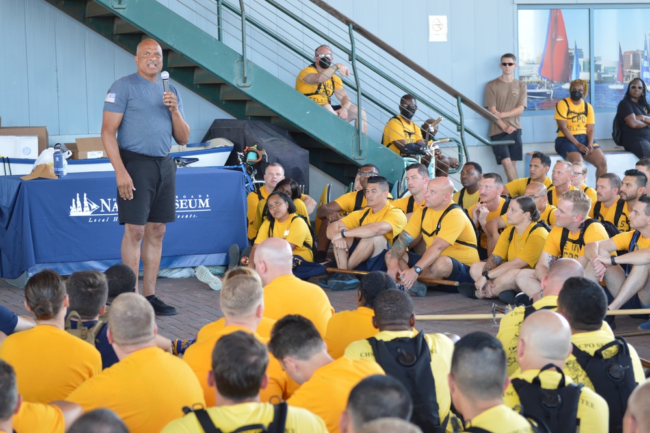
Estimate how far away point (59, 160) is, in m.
8.422
